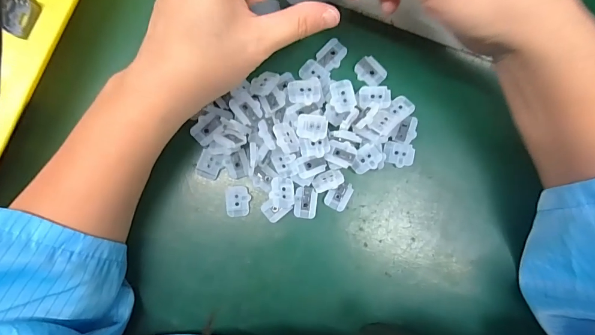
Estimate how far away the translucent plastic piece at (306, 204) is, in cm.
23.9
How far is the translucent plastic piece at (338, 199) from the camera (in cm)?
24.2
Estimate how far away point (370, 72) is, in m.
0.24
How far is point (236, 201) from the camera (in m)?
0.24
